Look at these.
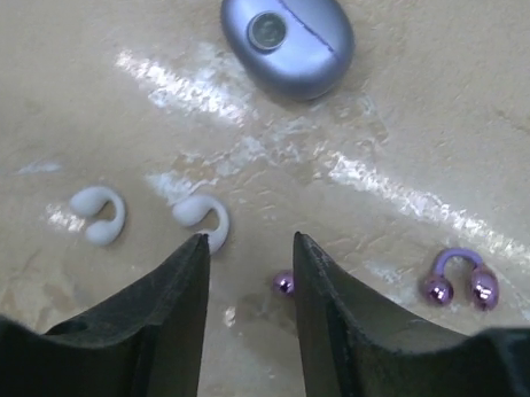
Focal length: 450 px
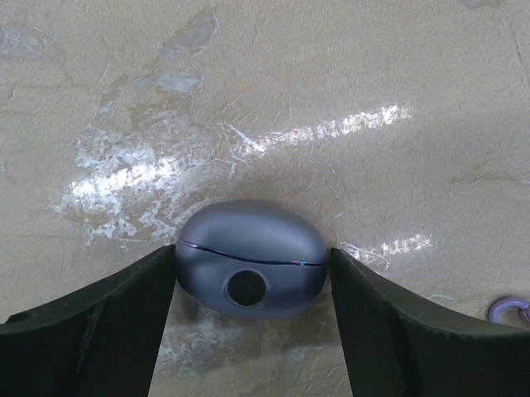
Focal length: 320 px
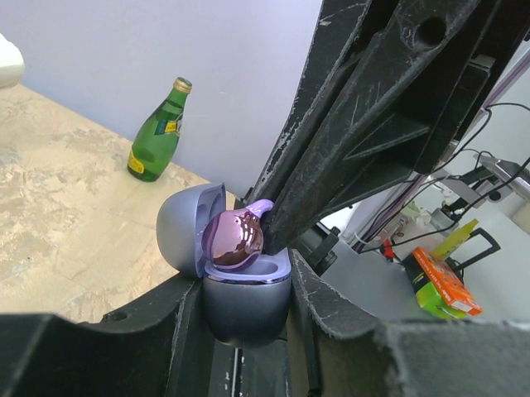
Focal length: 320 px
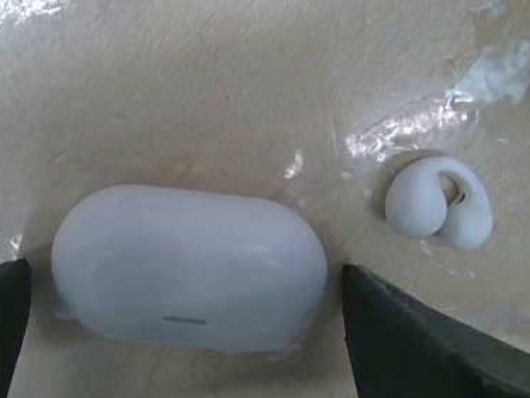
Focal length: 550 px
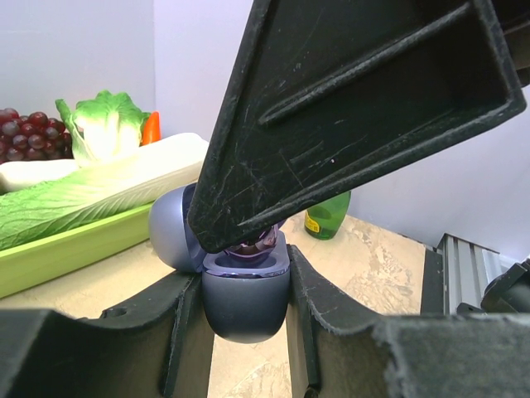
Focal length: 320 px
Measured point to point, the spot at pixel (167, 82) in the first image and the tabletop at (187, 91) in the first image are 1.1 centimetres apart.
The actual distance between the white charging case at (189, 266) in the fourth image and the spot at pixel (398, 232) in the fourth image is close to 5.5 centimetres.
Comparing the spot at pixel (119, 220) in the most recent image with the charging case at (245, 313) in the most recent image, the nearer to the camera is the charging case at (245, 313) in the most recent image.
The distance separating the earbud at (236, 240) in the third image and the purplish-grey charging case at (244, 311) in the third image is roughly 2.0 centimetres.
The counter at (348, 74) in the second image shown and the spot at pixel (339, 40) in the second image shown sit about 1.6 centimetres from each other.
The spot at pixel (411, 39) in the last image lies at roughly 6.8 centimetres from the camera.
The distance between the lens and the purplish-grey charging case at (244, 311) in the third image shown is 9.1 centimetres.
